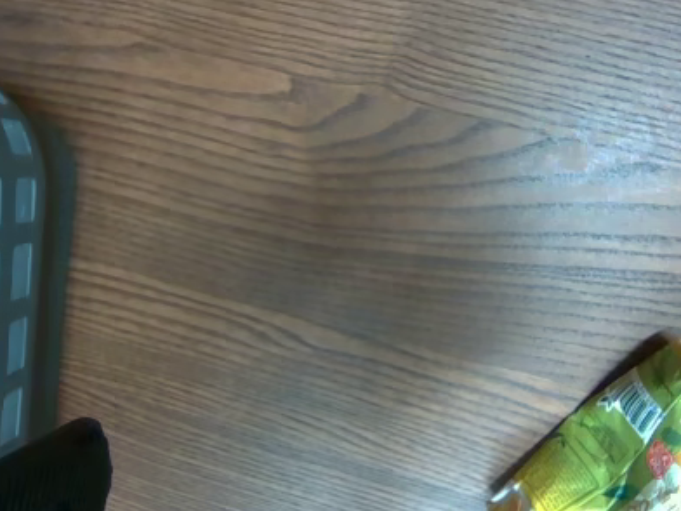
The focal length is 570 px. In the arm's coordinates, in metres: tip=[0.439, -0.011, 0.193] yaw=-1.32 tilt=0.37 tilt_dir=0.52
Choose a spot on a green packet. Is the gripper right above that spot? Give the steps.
Green packet: pixel (595, 504)
Spot straight below the gripper: (431, 277)
Gap right in the picture ≈ 0.078 m
Gap up in the picture ≈ -0.097 m
Picture right, in the arm's axes = (cos(yaw), sin(yaw)) = (cos(-1.32), sin(-1.32)) = (0.248, -0.969)
Picture up, in the arm's axes = (-sin(yaw), cos(yaw)) = (0.969, 0.248)
Move = gap right × picture right + gap up × picture up = 0.078 × (0.248, -0.969) + (-0.097) × (0.969, 0.248) = (-0.075, -0.100) m
Target = tip + move = (0.439, -0.011) + (-0.075, -0.100) = (0.364, -0.111) m
Distance to move = √((-0.075)² + (-0.100)²) = 0.125 m
Lined up (within 0.02 m)? 0.125 ≥ 0.02, so no
